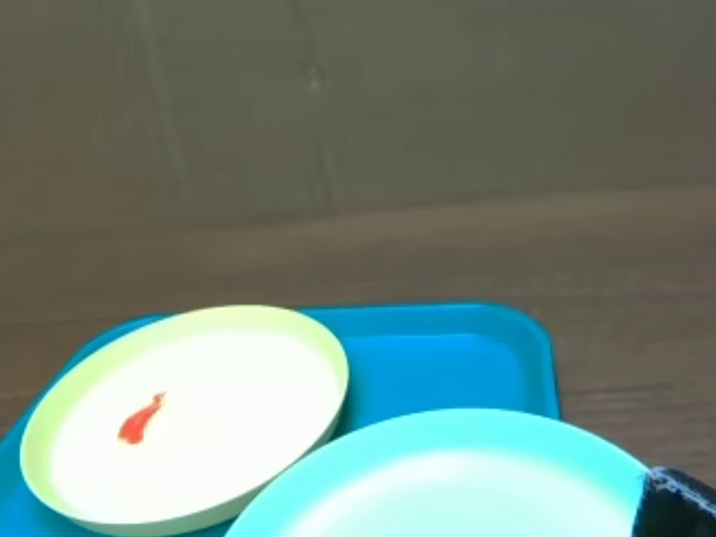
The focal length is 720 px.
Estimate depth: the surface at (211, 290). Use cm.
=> 56.7 cm
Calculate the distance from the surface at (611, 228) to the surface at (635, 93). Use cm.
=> 10.9 cm
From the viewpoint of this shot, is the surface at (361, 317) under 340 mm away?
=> nope
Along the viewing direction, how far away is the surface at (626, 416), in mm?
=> 375 mm
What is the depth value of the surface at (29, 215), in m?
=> 0.715 m
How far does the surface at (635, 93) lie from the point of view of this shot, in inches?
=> 22.5 in
